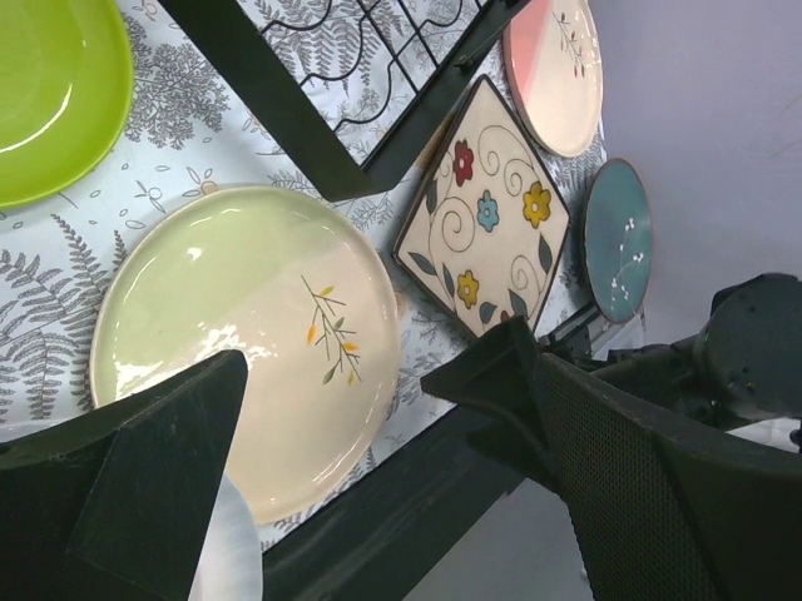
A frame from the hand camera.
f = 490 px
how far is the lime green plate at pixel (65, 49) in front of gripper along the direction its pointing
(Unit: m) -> 0.157m
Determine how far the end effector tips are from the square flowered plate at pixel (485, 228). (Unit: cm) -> 34.0cm
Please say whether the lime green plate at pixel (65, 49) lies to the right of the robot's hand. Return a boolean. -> false
